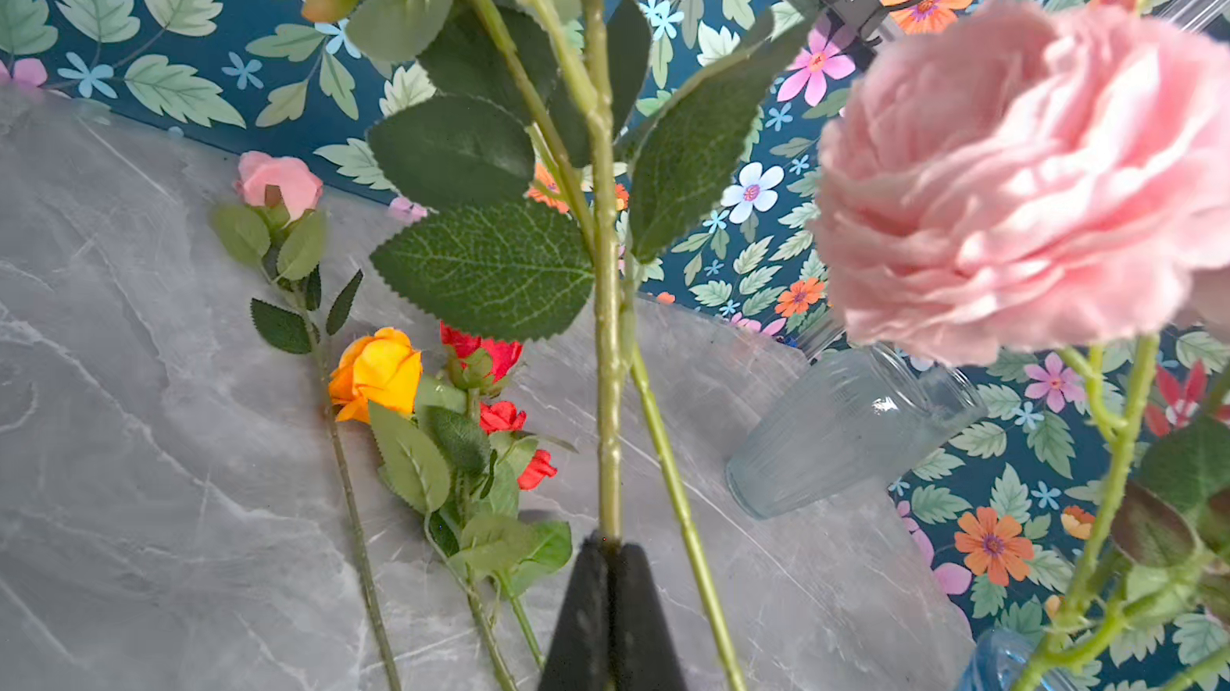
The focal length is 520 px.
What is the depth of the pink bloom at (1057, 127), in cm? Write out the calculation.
Physical size ≈ 5.5 cm
Edge pixels: (1035, 4), (1096, 341)
Size in pixels = √((1096 − 1035)² + (341 − 4)²) = 342 px
Depth = focal length × physical size ÷ size in pixels = 520 × 5.5 ÷ 342 = 8.4 cm
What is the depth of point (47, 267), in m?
0.302
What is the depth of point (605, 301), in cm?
10.0
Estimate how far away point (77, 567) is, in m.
0.232
